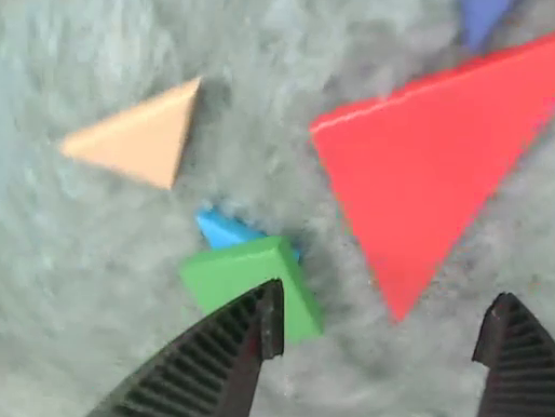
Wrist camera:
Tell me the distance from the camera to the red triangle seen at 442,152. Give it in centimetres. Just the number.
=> 12
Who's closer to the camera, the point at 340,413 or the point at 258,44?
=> point at 258,44
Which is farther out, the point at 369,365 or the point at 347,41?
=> point at 369,365
